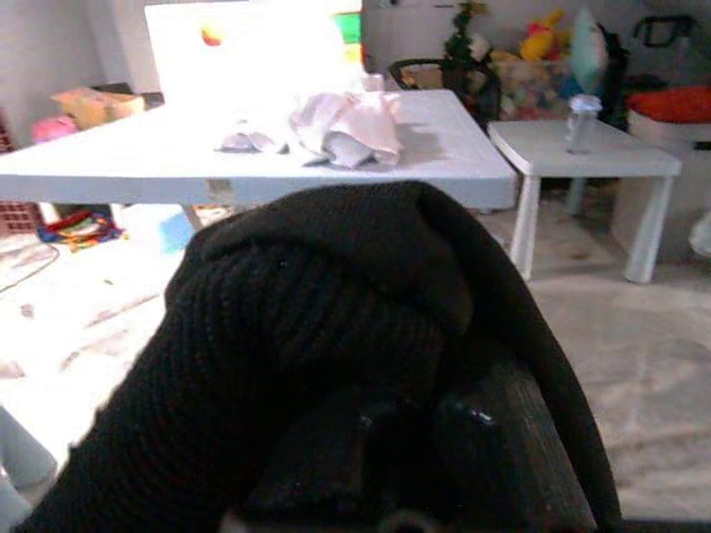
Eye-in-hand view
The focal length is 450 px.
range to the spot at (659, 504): 87.6 centimeters
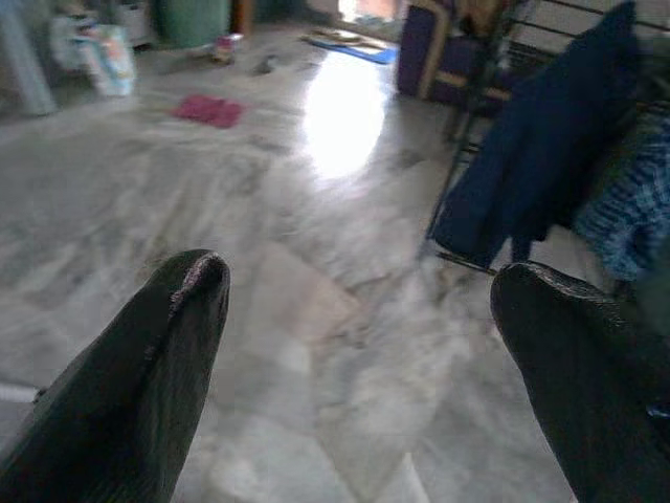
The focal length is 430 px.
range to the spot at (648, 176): 60.3 centimeters
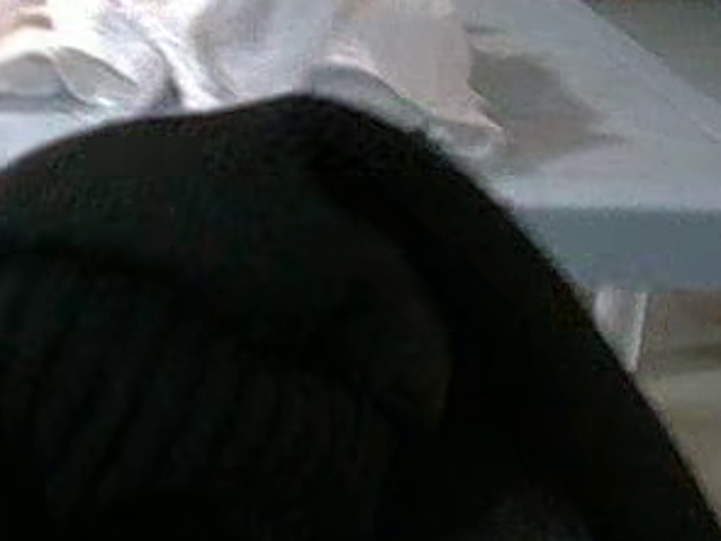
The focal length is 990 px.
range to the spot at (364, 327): 6.5 centimeters
